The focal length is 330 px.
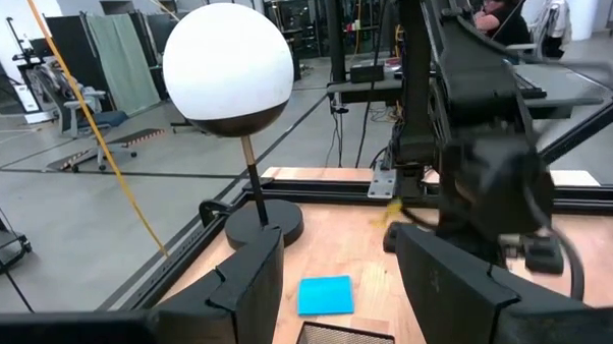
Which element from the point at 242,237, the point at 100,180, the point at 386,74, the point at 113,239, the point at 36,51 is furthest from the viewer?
the point at 36,51

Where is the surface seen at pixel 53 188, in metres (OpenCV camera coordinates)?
(-2.602, 0.173, 3.365)

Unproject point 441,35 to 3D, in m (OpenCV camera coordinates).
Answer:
(0.148, -0.151, 0.362)

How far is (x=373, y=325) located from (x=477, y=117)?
286 millimetres

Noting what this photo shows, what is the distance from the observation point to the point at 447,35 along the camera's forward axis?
36.1 centimetres

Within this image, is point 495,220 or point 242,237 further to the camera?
point 242,237

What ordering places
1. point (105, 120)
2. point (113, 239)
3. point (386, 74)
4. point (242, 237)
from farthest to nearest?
1. point (105, 120)
2. point (113, 239)
3. point (386, 74)
4. point (242, 237)

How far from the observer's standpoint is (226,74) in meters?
0.461

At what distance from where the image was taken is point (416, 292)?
89 mm

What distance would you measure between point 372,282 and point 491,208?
272mm

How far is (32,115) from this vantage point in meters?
5.316

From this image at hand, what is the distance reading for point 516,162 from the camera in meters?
0.258

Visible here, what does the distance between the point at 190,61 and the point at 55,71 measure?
3972 mm

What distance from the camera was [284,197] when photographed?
746 mm

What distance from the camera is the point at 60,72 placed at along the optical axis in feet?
11.495

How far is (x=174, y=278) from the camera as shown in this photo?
0.552 m

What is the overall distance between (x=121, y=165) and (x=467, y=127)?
13.510ft

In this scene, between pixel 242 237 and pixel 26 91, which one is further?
pixel 26 91

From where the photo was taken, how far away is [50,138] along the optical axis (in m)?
4.881

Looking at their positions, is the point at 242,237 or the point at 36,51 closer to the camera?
the point at 242,237

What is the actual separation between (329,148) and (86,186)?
2.472 metres

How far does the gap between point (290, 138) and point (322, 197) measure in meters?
3.070

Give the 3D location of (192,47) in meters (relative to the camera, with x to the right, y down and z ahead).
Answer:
(-0.157, -0.172, 0.458)
